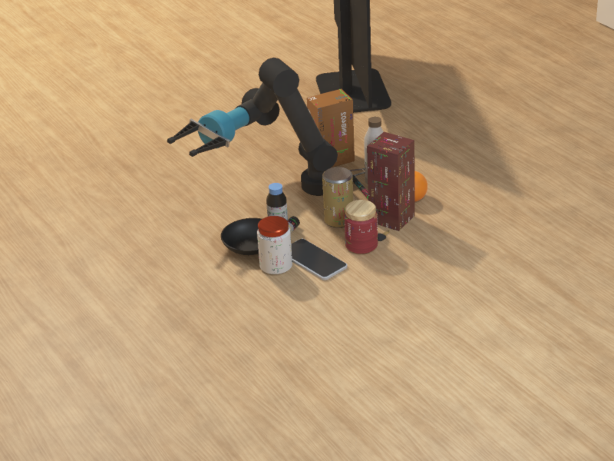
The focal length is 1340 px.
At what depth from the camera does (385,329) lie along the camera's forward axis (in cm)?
264.9

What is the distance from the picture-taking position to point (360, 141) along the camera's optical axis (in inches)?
128.86

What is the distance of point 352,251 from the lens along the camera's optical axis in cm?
286.9

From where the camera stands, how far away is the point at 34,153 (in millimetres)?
3299

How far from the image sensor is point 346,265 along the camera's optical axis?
9.272ft

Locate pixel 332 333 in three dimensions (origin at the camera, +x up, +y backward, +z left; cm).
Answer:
(-20.3, -264.8, -5.1)

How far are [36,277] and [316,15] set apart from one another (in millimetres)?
1405

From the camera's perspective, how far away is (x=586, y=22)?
12.379 ft

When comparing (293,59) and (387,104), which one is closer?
(387,104)

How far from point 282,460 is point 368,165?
0.79m

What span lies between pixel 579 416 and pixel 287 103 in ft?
3.15

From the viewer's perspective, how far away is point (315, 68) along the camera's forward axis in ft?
11.85

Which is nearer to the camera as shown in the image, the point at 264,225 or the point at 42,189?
the point at 264,225

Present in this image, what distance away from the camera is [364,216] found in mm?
2816

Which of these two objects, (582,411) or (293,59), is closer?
(582,411)

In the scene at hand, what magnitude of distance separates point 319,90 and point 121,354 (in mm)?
1131

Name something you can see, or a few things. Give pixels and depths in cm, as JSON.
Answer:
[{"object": "bottle", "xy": [276, 201], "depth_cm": 292.2}, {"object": "can", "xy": [336, 195], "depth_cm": 290.9}]

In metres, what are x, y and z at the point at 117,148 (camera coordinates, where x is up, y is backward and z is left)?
(0.202, -3.300, 0.468)
